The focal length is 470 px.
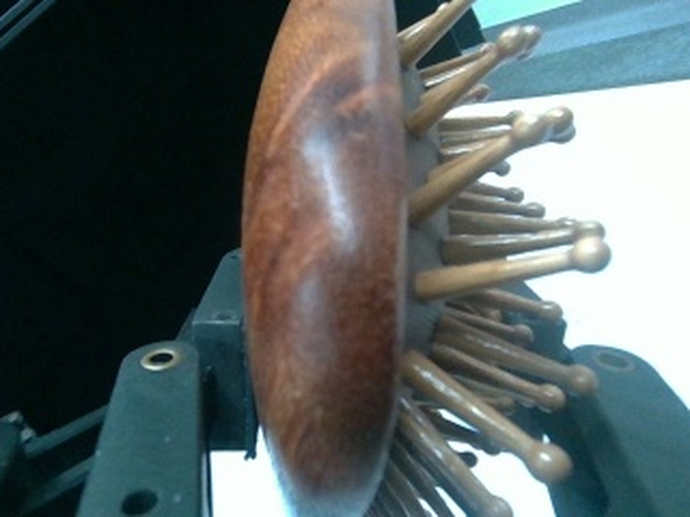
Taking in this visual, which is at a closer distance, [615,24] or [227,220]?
[227,220]

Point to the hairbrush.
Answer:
(320, 268)

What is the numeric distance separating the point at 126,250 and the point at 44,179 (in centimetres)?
24.0

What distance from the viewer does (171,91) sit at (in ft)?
3.579

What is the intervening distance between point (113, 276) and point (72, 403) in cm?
32.0

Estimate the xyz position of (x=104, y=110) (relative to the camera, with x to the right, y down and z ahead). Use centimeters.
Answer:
(-53.7, -33.0, 100.6)

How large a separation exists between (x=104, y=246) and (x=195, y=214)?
23.5 centimetres

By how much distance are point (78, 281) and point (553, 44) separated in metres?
1.702

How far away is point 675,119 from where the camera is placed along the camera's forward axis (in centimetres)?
36.8

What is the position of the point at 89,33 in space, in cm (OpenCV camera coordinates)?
(-53.8, -47.5, 94.4)

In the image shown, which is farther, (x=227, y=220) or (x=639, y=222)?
(x=227, y=220)

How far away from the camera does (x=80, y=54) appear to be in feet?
3.099

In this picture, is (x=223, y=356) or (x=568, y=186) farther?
(x=568, y=186)

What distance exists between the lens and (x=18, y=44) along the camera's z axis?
863 millimetres

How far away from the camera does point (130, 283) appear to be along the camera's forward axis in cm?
113.3

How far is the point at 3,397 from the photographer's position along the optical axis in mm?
972

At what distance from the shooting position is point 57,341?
3.425ft

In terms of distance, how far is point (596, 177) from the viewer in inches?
14.46
